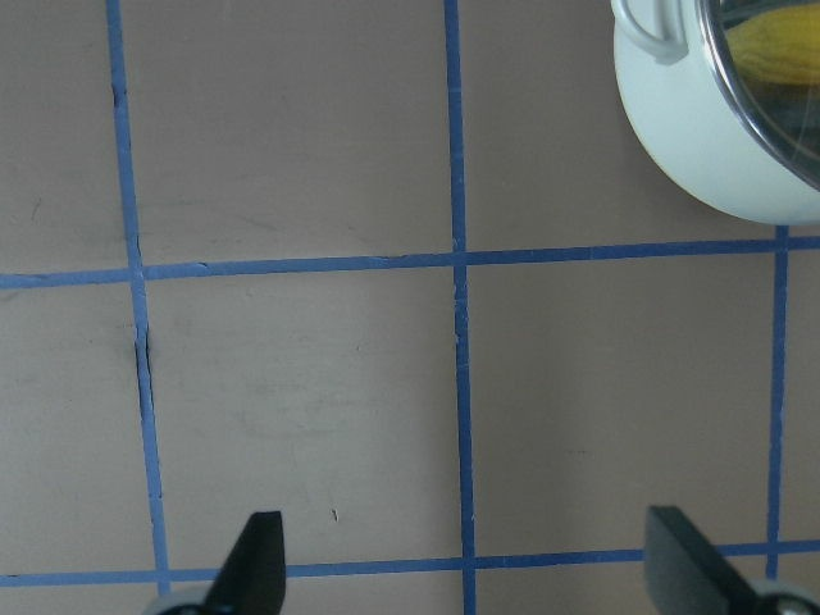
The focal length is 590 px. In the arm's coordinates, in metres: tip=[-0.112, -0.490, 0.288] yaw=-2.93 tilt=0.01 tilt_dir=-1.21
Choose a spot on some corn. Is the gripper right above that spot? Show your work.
Corn: pixel (775, 45)
Spot straight below the gripper: (431, 350)
Gap right in the picture ≈ 0.197 m
Gap up in the picture ≈ 0.192 m
Picture right, in the arm's axes = (cos(yaw), sin(yaw)) = (cos(-2.93), sin(-2.93)) = (-0.978, -0.210)
Picture up, in the arm's axes = (-sin(yaw), cos(yaw)) = (0.210, -0.978)
Move = gap right × picture right + gap up × picture up = 0.197 × (-0.978, -0.210) + 0.192 × (0.210, -0.978) = (-0.152, -0.229) m
New position = tip + move = (-0.112, -0.490) + (-0.152, -0.229) = (-0.264, -0.719) m
Distance to move = √((-0.152)² + (-0.229)²) = 0.275 m
Lined up (within 0.02 m)? 0.275 ≥ 0.02, so no
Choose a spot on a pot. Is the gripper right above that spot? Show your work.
Pot: pixel (727, 128)
Spot straight below the gripper: (431, 350)
Gap right in the picture ≈ 0.155 m
Gap up in the picture ≈ 0.139 m
Picture right, in the arm's axes = (cos(yaw), sin(yaw)) = (cos(-2.93), sin(-2.93)) = (-0.978, -0.210)
Picture up, in the arm's axes = (-sin(yaw), cos(yaw)) = (0.210, -0.978)
Move = gap right × picture right + gap up × picture up = 0.155 × (-0.978, -0.210) + 0.139 × (0.210, -0.978) = (-0.122, -0.168) m
New position = tip + move = (-0.112, -0.490) + (-0.122, -0.168) = (-0.234, -0.658) m
Distance to move = √((-0.122)² + (-0.168)²) = 0.208 m
Lined up (within 0.02 m)? 0.208 ≥ 0.02, so no
